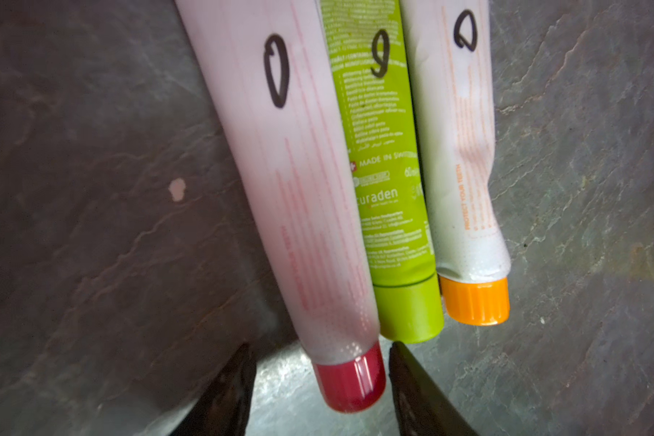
Prompt: Estimate how much forward motion is left before the fingertips draw even with the toothpaste tube near column 296, row 170. (in cm)
Response: 1.6

Prompt: Shift the hand to face the toothpaste tube near column 296, row 170: how much over and up or down, in cm? Positive means right and down.
Response: -0.9, -6.4

